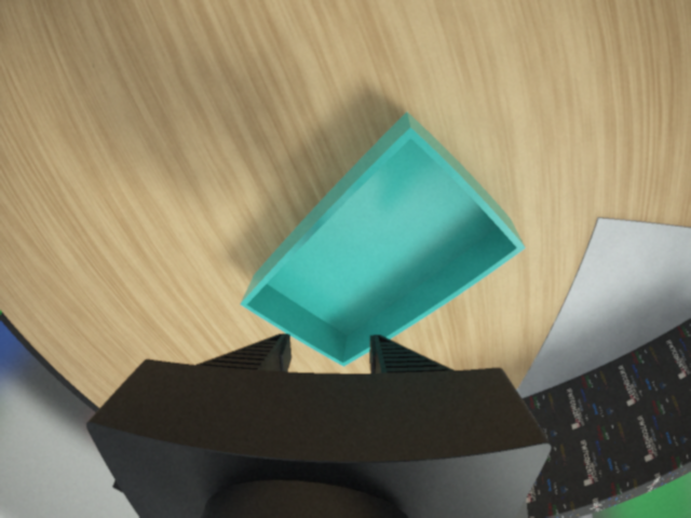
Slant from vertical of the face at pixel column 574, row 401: 0 deg
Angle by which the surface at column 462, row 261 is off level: 89 deg
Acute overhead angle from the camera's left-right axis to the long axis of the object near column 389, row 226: 50 deg
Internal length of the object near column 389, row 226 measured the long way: 139 mm
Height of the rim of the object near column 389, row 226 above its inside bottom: 26 mm
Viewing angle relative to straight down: 38 deg
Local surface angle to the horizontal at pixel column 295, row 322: 90 deg
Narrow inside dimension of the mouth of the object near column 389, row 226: 79 mm
